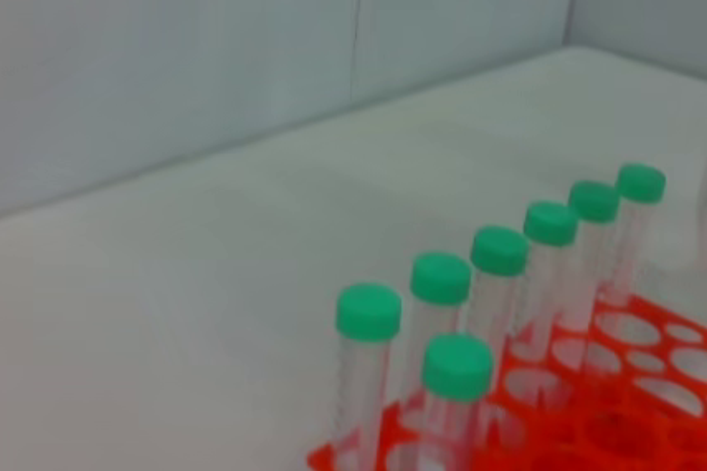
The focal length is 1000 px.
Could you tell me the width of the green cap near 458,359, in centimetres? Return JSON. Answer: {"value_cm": 2.1}
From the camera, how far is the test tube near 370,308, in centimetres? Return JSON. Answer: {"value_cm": 32.4}
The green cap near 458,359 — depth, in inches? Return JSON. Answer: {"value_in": 11.9}
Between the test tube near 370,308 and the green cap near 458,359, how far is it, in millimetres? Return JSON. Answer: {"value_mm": 35}
